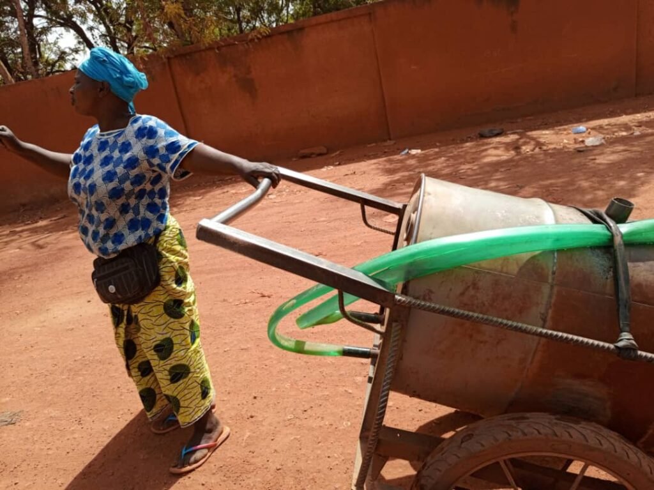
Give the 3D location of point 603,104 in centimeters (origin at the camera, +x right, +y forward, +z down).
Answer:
(444, 841, -225)

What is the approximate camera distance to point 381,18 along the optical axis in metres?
8.34

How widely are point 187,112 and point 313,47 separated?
2.42 metres

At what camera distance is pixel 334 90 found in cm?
872

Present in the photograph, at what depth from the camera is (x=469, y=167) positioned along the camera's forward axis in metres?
6.28

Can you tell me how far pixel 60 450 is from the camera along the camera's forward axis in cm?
270

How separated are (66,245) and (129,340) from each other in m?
4.52

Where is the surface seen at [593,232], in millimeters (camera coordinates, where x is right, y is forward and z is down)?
(705, 1386, -32)

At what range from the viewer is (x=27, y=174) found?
30.0ft

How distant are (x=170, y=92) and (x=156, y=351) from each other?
7501 millimetres

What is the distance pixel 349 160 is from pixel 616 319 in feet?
22.9

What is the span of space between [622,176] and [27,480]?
5.13 metres

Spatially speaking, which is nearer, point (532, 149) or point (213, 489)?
point (213, 489)

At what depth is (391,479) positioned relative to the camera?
217 cm

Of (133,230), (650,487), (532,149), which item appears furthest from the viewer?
(532,149)

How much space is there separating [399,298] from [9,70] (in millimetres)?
14034

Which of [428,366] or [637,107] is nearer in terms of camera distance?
[428,366]

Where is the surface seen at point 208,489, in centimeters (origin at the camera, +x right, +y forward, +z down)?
(-52, 228, 106)

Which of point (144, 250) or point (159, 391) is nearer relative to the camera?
point (144, 250)

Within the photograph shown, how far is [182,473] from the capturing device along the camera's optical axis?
2379 mm

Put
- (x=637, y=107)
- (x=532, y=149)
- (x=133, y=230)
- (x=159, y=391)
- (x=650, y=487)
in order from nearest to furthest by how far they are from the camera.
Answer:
(x=650, y=487)
(x=133, y=230)
(x=159, y=391)
(x=532, y=149)
(x=637, y=107)

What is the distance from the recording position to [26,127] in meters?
8.95

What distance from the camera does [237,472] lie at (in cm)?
234
